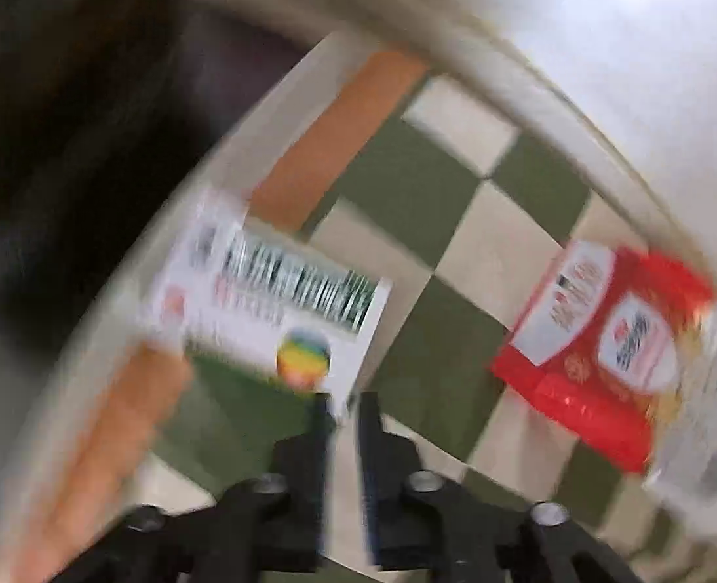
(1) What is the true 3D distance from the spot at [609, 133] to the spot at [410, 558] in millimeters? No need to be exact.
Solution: 309
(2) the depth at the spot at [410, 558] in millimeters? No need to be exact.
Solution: 67
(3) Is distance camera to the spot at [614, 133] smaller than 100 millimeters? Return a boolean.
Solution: False
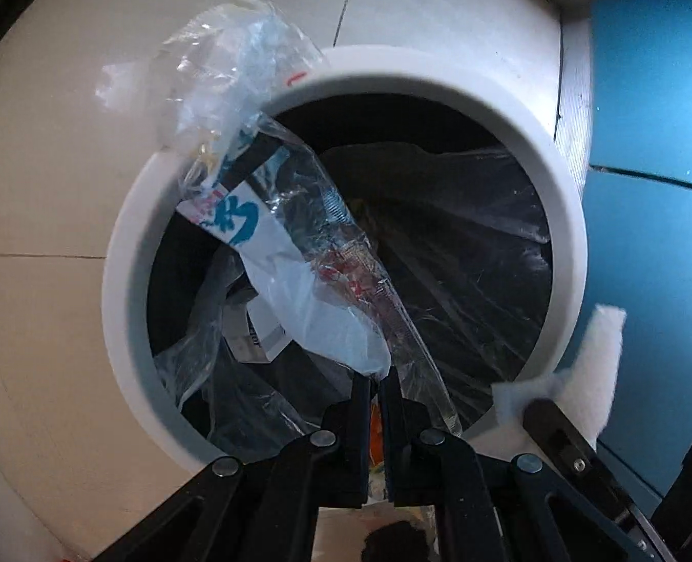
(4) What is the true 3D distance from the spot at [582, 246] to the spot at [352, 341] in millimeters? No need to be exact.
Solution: 157
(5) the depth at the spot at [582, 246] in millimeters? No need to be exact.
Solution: 154
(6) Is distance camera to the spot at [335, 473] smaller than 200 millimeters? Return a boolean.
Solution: True
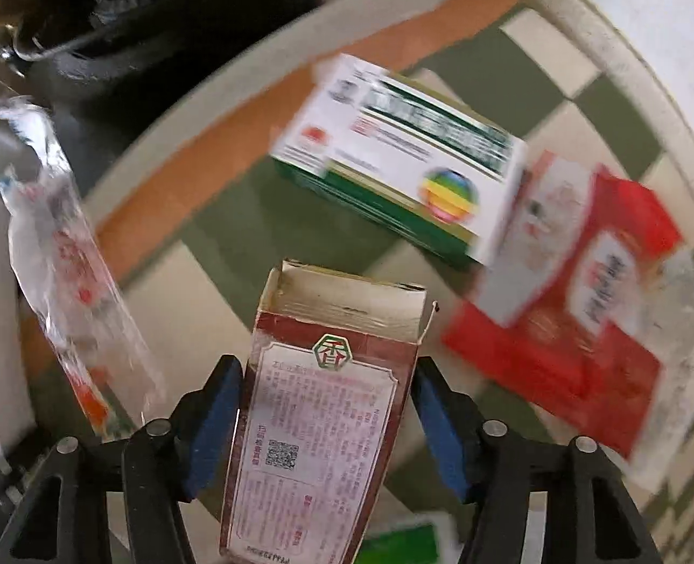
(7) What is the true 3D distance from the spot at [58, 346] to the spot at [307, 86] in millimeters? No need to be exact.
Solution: 183
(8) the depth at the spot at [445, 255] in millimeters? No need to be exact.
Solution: 141
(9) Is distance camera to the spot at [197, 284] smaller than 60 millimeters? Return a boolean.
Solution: False
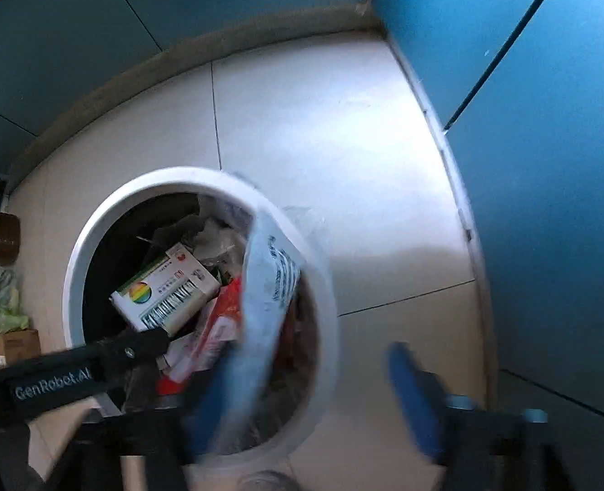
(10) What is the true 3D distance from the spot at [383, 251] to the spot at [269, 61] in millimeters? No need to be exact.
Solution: 411
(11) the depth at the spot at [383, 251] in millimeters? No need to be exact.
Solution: 383
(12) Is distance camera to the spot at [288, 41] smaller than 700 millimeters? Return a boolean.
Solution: True
